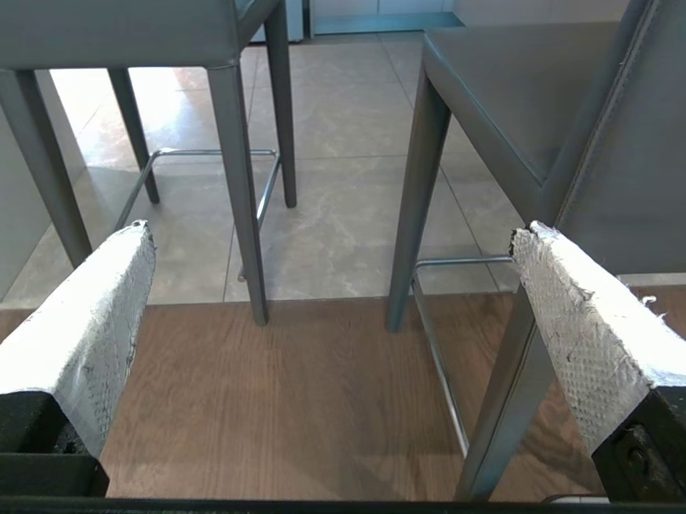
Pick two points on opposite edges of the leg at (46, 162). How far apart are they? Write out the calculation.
Actual size ≈ 5.3 cm
Endpoints: (29, 170), (61, 156)
Apparent size = √((61 − 29)² + (170 − 156)²) = 35 px
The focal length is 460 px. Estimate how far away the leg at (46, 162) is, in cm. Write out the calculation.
Distance from the camera = focal length × actual size ÷ apparent size = 460 × 5.3 ÷ 35 = 69.7 cm
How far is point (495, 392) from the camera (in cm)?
41.4
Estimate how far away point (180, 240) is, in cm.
115.4
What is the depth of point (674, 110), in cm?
22.2
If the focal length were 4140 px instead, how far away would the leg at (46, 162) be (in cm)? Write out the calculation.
Distance from the camera = focal length × actual size ÷ apparent size = 4140 × 5.3 ÷ 35 = 626.9 cm
